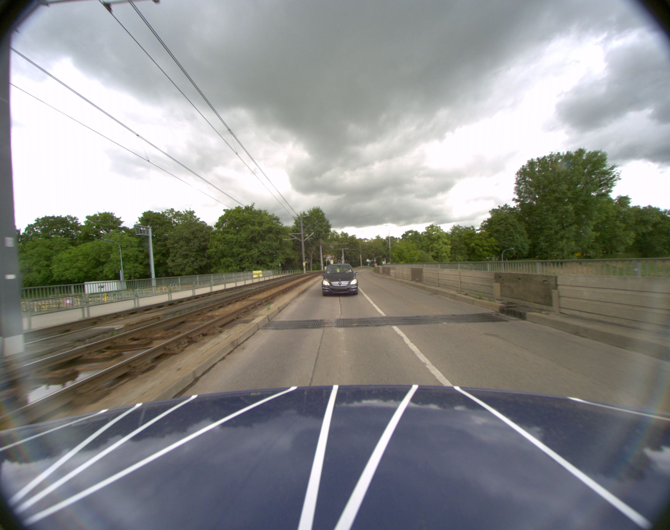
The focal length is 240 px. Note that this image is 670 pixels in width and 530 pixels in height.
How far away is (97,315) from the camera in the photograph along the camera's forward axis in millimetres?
9881

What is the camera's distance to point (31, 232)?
57976 mm

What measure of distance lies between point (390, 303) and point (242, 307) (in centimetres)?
614

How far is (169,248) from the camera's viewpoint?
55.5 meters

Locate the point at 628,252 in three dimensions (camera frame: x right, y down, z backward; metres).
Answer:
(94.85, -4.75, -76.37)

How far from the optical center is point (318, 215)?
202 ft

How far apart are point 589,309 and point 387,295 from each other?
25.1 ft

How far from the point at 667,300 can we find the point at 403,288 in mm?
11062

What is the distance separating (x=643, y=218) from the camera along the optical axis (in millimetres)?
71413

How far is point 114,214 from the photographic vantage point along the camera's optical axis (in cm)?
6584

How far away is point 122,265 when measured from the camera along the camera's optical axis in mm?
48457

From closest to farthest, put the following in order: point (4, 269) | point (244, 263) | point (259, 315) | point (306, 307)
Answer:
point (4, 269)
point (259, 315)
point (306, 307)
point (244, 263)

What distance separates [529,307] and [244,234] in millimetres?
45565

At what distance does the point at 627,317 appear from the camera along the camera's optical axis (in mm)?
4049

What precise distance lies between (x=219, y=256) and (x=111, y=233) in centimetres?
2885

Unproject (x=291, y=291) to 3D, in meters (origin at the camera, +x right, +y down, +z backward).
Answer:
(-2.74, 1.48, -14.49)

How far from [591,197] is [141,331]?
335ft

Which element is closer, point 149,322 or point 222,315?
point 149,322

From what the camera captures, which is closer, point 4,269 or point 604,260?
point 4,269

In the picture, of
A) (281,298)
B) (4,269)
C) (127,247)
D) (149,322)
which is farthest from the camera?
(127,247)

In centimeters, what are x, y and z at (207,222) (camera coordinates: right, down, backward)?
(-3077, -1062, -5615)

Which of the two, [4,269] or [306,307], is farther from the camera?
[306,307]

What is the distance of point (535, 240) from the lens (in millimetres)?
75035
